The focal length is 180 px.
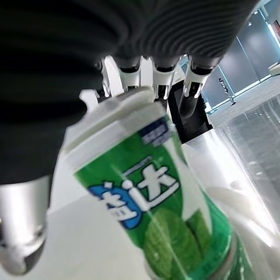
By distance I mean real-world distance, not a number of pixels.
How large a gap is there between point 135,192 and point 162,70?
113mm

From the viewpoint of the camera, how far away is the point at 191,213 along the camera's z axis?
0.268 ft

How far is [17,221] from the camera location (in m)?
0.060

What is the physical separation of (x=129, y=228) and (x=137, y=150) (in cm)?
3.8

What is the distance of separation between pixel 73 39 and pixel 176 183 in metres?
0.065

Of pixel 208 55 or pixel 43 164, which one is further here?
pixel 208 55

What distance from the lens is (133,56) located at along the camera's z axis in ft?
0.295

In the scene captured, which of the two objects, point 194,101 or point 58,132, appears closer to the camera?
point 58,132

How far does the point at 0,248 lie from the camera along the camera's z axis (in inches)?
2.43

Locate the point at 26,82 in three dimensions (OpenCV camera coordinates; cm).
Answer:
(-2.7, -1.4, 4.6)

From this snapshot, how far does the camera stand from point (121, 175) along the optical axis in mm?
78

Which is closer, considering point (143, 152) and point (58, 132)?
point (58, 132)

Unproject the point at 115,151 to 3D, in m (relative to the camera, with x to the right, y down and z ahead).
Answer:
(-0.010, 0.005, 0.077)

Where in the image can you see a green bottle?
(159, 215)

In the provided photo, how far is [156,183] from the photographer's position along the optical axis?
0.080 metres

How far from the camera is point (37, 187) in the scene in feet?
0.199

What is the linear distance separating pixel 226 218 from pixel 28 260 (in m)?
0.091

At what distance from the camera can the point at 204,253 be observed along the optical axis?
81 millimetres
